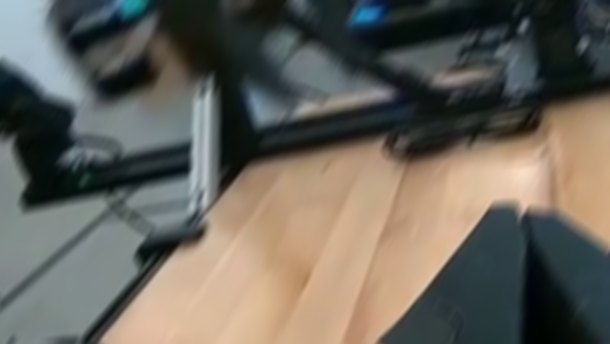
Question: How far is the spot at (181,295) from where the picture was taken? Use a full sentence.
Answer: The spot at (181,295) has a depth from the camera of 585 millimetres.

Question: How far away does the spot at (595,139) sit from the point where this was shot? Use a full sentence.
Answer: The spot at (595,139) has a depth from the camera of 584 millimetres.

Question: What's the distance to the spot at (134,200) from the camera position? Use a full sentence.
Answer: The depth of the spot at (134,200) is 834 millimetres.

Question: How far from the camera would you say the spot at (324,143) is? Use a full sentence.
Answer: The spot at (324,143) has a depth from the camera of 785 millimetres.

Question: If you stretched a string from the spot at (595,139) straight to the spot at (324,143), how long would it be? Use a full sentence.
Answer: The distance from the spot at (595,139) to the spot at (324,143) is 297 millimetres.

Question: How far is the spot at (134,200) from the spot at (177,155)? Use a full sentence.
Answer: The Euclidean distance from the spot at (134,200) to the spot at (177,155) measures 63 millimetres.

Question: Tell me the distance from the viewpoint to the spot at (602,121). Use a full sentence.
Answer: The spot at (602,121) lies at roughly 612 millimetres from the camera.

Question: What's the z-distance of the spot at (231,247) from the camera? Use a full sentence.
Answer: The photo places the spot at (231,247) at a depth of 631 millimetres.

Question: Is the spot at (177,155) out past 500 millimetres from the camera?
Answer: yes

